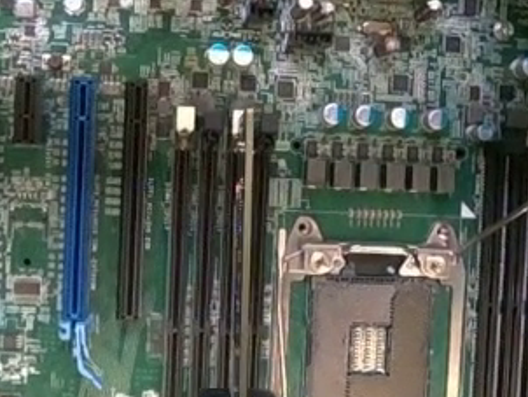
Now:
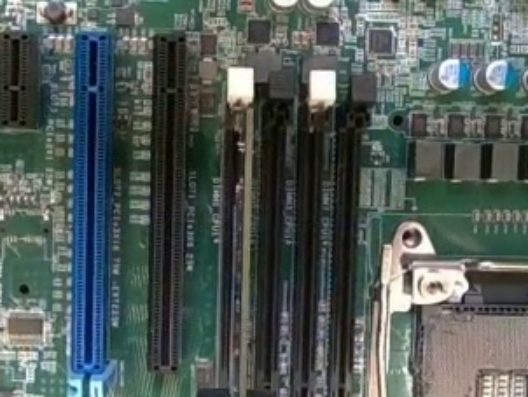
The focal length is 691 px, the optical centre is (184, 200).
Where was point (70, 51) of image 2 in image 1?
[65, 90]
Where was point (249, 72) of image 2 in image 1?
[191, 109]
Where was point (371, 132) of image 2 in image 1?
[277, 152]
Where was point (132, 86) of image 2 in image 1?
[109, 116]
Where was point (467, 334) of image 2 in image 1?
[343, 297]
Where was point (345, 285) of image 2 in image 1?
[257, 261]
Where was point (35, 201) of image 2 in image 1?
[37, 197]
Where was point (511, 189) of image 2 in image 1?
[375, 195]
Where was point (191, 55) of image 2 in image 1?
[151, 95]
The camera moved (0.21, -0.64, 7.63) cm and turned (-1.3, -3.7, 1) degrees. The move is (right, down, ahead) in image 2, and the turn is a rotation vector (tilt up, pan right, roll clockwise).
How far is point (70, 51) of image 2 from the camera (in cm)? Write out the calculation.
In image 1: (65, 90)
Lens distortion: small
Without the rotation = (65, 90) rotated by (1.3, 3.7, -1) degrees = (108, 77)
Disparity in x = 108 - 70 = 38 px
Pixels from centre = 108 - 184 = -76 px
Depth = (focal length * move right - pixels from centre * move ahead) / disparity = (691 * 0.21 - (-76) * 7.63) / 38 = (145.11 - (-579.88)) / 38 = 724.99 / 38 = 19.1 cm
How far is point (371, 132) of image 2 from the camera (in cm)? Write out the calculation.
In image 1: (277, 152)
Lens distortion: small
Without the rotation = (277, 152) rotated by (1.3, 3.7, -1) degrees = (322, 134)
Disparity in x = 322 - 371 = -49 px
Pixels from centre = 322 - 184 = 138 px
Depth = (focal length * move right - pixels from centre * move ahead) / disparity = (691 * 0.21 - 138 * 7.63) / (-49) = (145.11 - 1052.94) / (-49) = -907.83 / (-49) = 18.5 cm
